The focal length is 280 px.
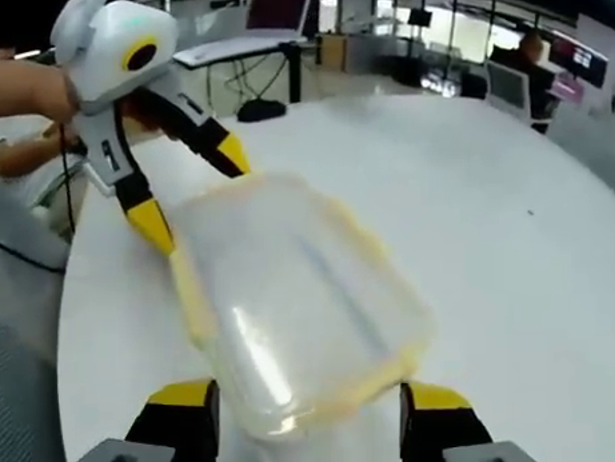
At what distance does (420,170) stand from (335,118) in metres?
0.225

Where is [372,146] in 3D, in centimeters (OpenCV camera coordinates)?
(10.2, -13.4, 42.2)

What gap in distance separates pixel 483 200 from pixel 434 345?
23.4 centimetres

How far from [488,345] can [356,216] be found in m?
0.180

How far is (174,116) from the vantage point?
19.1cm

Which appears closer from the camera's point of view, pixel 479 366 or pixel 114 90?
pixel 114 90

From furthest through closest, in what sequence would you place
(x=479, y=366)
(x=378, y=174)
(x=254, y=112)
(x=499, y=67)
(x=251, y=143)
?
(x=499, y=67) → (x=254, y=112) → (x=251, y=143) → (x=378, y=174) → (x=479, y=366)

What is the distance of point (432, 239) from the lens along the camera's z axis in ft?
0.874

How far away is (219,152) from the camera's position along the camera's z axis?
0.679 ft

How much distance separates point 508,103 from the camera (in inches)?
61.60

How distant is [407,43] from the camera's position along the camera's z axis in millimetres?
4021

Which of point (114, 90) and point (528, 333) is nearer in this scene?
point (114, 90)

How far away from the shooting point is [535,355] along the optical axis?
6.48 inches

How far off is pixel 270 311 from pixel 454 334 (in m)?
0.142

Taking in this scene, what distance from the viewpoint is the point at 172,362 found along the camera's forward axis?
0.173 metres

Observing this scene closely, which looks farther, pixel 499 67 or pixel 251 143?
pixel 499 67

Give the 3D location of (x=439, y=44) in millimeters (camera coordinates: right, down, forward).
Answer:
(2282, -3325, 3766)

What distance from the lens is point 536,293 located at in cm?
21.2

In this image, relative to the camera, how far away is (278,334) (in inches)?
6.58

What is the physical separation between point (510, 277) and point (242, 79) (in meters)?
0.982

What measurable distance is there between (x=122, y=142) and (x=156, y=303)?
5.34 inches

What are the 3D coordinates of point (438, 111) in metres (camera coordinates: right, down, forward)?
(0.329, -0.310, 0.619)

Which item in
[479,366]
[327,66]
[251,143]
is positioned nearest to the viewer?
[479,366]
